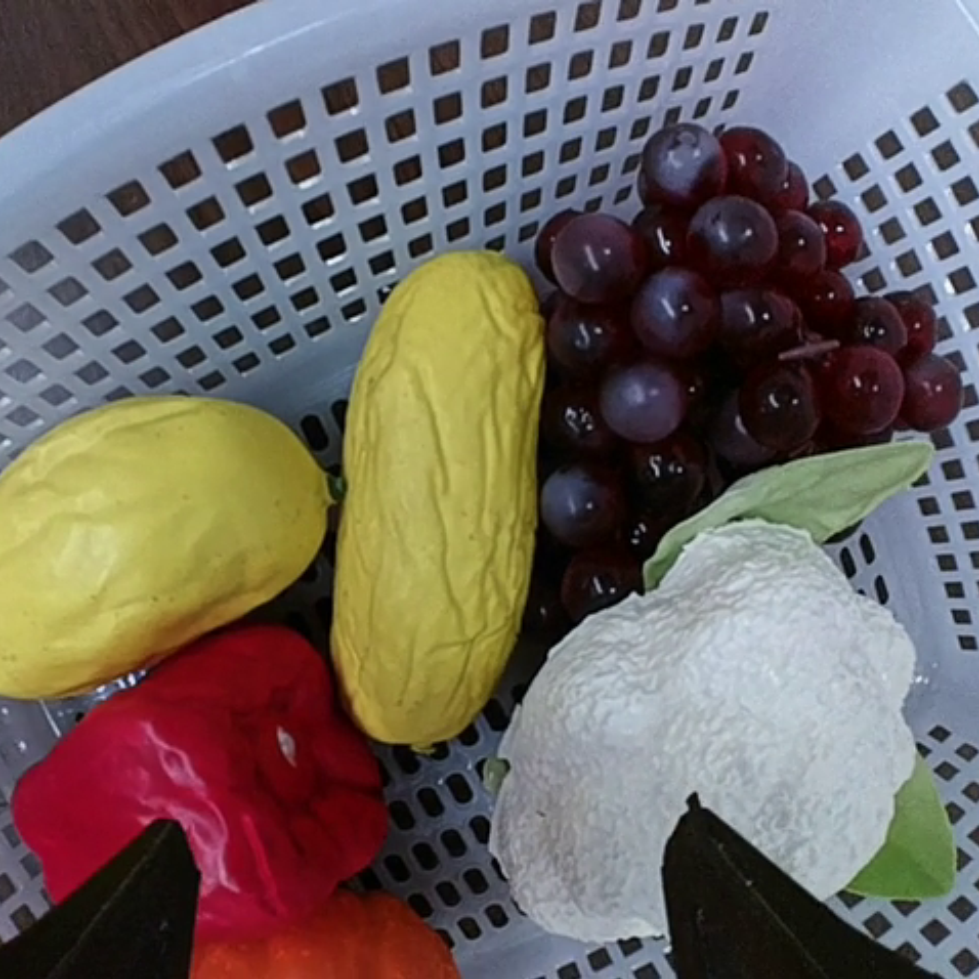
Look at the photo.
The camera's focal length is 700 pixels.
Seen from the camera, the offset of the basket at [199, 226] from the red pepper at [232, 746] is 5 mm to the left, 101 mm up and 6 mm back.
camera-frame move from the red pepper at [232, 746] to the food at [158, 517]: 16 mm to the left, 45 mm up and 6 mm forward
